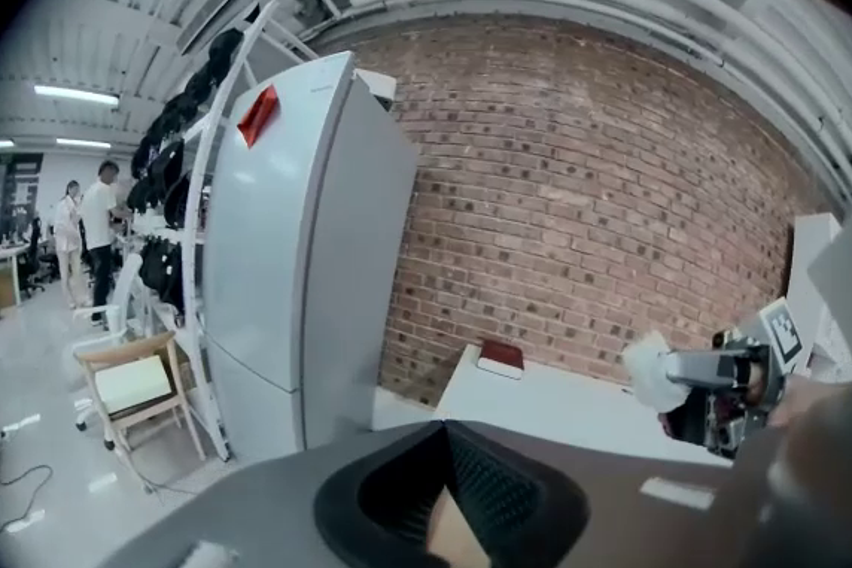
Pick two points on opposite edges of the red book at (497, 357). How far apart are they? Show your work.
Real size ≈ 16.1 cm
Endpoints: (480, 352), (522, 365)
Size in pixels = √((522 - 480)² + (365 - 352)²) = 44 px
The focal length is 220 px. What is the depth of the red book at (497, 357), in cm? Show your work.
Depth = focal length × real size / size in pixels = 220 × 16.1 / 44 = 80.5 cm
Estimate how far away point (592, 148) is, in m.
0.72
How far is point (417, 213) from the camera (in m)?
0.95
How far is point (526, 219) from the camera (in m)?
0.84
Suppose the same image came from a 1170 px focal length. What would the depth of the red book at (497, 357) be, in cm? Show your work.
Depth = focal length × real size / size in pixels = 1170 × 16.1 / 44 = 428.1 cm
